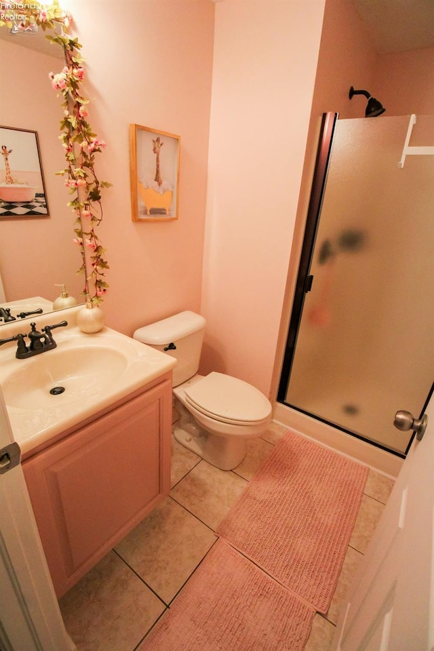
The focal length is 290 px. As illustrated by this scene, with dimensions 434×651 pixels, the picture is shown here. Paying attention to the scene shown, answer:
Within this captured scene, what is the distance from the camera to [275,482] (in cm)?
164

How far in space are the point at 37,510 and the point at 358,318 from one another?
165cm

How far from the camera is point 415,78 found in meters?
1.90

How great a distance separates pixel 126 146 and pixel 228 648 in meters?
2.00

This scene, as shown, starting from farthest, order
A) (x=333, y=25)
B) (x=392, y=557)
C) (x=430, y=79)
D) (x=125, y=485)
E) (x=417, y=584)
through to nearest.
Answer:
1. (x=430, y=79)
2. (x=333, y=25)
3. (x=125, y=485)
4. (x=392, y=557)
5. (x=417, y=584)

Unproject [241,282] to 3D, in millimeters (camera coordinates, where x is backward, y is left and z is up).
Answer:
(-1881, -154, 275)

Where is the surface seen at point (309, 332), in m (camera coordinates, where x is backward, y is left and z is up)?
(-1.85, -0.58, -0.04)

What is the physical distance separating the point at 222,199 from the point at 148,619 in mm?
1993

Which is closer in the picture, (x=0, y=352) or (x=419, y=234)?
(x=0, y=352)

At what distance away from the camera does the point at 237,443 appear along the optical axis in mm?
1665

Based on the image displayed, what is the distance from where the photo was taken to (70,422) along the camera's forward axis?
0.81 metres

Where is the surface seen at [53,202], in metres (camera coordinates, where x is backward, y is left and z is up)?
(-1.14, 0.64, 0.48)

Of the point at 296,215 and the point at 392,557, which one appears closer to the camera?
the point at 392,557

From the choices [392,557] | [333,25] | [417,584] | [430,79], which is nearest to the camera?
[417,584]

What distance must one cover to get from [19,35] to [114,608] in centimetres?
200

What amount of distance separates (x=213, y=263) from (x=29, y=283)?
1.11m

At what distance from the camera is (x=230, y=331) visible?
2.04m

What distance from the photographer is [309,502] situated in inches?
60.6

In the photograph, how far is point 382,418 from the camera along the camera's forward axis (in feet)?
5.80

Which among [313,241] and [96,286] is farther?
[313,241]

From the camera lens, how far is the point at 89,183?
1226mm

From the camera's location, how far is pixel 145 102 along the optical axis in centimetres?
136

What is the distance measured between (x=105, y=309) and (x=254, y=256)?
2.97ft
